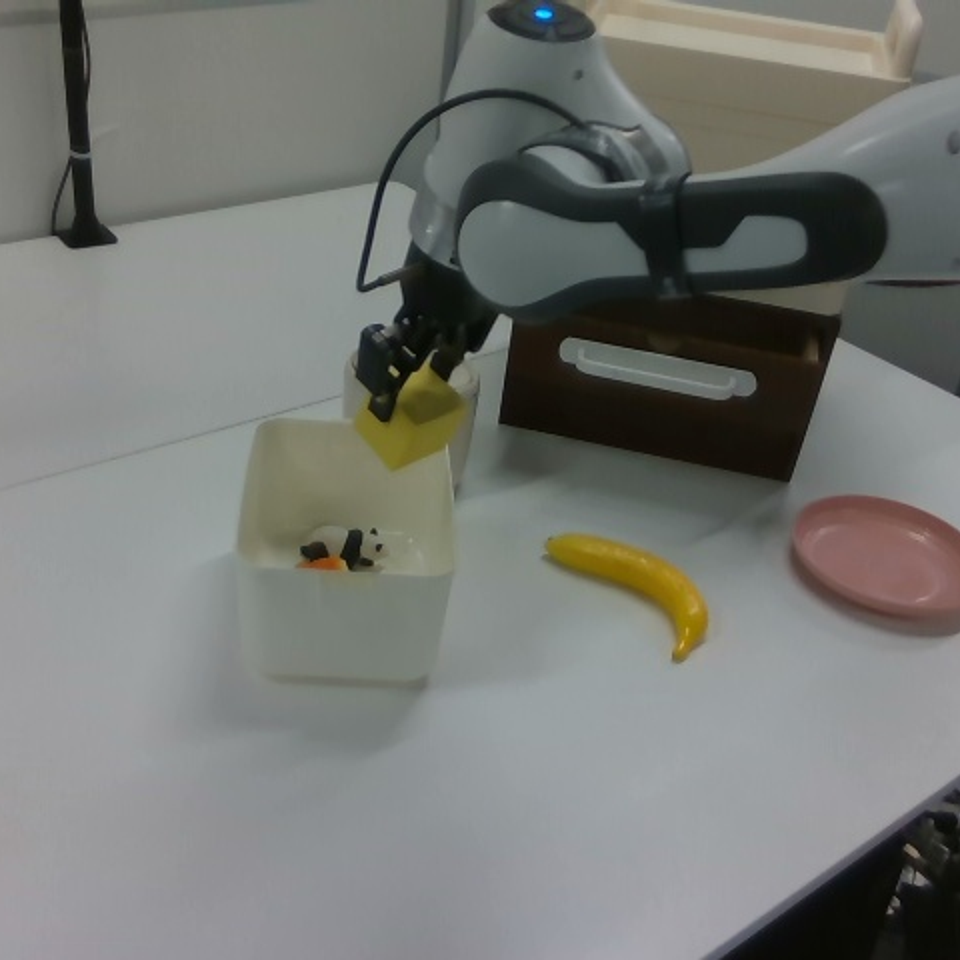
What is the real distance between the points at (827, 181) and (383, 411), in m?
0.458
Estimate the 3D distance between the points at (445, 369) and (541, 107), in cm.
29.5
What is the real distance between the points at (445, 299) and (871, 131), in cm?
34.9
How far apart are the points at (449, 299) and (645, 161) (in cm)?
19.7
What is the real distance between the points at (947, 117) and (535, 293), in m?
0.237
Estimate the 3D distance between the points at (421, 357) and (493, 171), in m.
0.253
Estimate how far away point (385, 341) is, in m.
0.918
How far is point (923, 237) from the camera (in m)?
0.624
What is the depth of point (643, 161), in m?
0.756
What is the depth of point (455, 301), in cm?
90.3
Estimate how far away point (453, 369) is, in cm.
102.3
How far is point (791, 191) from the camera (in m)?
0.627
